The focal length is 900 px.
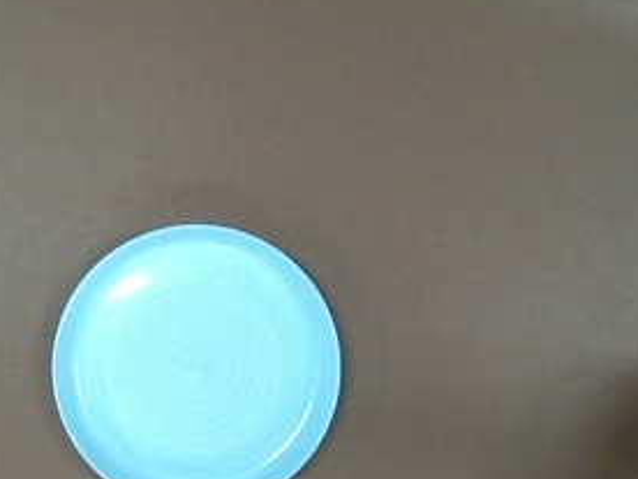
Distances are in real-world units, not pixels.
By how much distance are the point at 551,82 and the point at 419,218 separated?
0.415ft

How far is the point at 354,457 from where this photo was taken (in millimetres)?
592

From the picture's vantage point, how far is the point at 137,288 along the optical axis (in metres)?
0.577

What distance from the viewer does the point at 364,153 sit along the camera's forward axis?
610 mm

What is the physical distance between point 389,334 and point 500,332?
75 mm

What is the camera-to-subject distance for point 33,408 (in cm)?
57.1

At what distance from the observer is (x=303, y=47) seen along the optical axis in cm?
61.2

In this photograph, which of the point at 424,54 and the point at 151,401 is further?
the point at 424,54

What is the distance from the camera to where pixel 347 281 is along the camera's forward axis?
0.602m

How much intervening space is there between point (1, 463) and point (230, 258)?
204 mm

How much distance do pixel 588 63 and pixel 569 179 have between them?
77mm

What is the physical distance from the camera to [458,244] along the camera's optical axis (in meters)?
0.612

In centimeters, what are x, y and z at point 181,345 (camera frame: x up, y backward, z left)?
(-7.0, -58.0, 9.0)

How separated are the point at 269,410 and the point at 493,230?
7.56 inches

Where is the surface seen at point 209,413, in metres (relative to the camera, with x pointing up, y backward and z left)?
(-0.114, -0.578, 0.072)

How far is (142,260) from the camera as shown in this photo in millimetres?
575

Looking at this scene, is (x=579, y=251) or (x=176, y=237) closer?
(x=176, y=237)

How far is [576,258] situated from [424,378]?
0.131 meters

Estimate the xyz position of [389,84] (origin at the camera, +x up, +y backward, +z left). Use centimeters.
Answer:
(10.0, -61.6, -4.5)

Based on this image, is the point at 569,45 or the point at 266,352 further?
the point at 569,45

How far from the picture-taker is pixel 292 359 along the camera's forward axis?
58.6 centimetres
